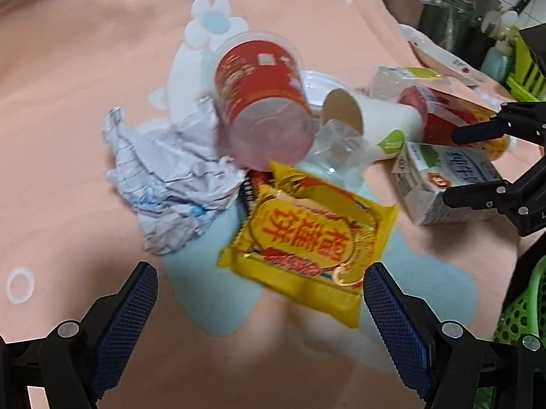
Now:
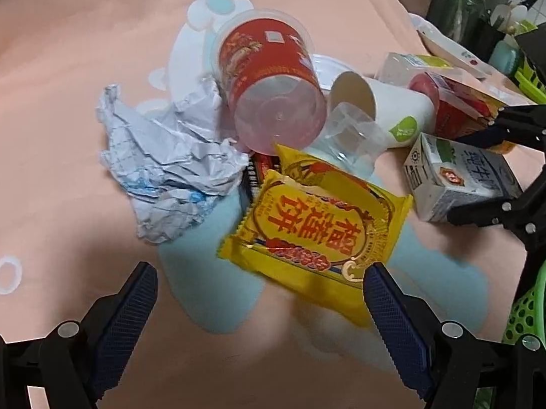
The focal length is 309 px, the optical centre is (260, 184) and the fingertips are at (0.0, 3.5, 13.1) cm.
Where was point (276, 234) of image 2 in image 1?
[271, 244]
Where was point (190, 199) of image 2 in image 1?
[192, 213]
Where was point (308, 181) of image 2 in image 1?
[299, 194]
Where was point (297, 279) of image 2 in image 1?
[291, 285]
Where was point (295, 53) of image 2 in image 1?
[285, 75]
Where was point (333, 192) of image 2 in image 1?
[323, 204]
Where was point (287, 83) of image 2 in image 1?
[277, 105]
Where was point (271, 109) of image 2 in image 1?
[264, 128]
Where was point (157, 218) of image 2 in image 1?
[162, 231]
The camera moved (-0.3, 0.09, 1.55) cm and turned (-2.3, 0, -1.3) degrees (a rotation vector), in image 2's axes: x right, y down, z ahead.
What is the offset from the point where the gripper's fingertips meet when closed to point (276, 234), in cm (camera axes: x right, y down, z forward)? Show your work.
Match in image 1: (271, 244)
Lens distortion: small
Corrected for the turn = (271, 244) rotated by (2.3, 0, 1.3) degrees = (270, 231)
Parallax in x = 270 - 276 = -6 px, too small to triangulate
Estimated depth ~ 16.1 cm
Right of the camera = (x - centre x) * depth / focal length = (276 - 260) * 16.1 / 309 = 0.8 cm
Down from the camera = (y - centre y) * depth / focal length = (234 - 184) * 16.1 / 309 = 2.6 cm
Offset = (right, down, depth) - fingertips = (0.8, 2.6, 16.1) - (0.0, 3.5, 13.1) = (0.8, -0.9, 3.0) cm
Would the fingertips close on that exact spot? no
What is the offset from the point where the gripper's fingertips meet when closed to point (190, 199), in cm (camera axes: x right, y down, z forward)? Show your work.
Match in image 1: (192, 213)
Lens distortion: small
Corrected for the turn = (192, 213) rotated by (2.3, 0, 1.3) degrees = (192, 199)
Parallax in x = 192 - 190 = 2 px, too small to triangulate
Estimated depth ~ 16.4 cm
Right of the camera = (x - centre x) * depth / focal length = (190 - 260) * 16.4 / 309 = -3.7 cm
Down from the camera = (y - centre y) * depth / focal length = (199 - 184) * 16.4 / 309 = 0.8 cm
Offset = (right, down, depth) - fingertips = (-3.7, 0.8, 16.4) - (0.0, 3.5, 13.1) = (-3.7, -2.7, 3.3) cm
Would the fingertips close on that exact spot? no
